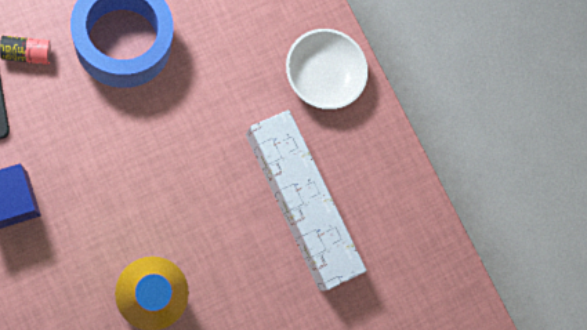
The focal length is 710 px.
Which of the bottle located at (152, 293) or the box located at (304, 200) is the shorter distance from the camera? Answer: the bottle
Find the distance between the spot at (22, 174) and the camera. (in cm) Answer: roughly 68.8 centimetres
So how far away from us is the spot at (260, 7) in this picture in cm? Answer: roughly 83.0 centimetres
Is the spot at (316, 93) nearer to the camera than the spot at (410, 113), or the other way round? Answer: the spot at (316, 93)
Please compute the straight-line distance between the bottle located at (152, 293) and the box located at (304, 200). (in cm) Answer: roughly 23.3 centimetres
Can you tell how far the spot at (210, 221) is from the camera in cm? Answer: roughly 76.9 centimetres
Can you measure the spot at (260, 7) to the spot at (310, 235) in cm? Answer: roughly 27.5 centimetres
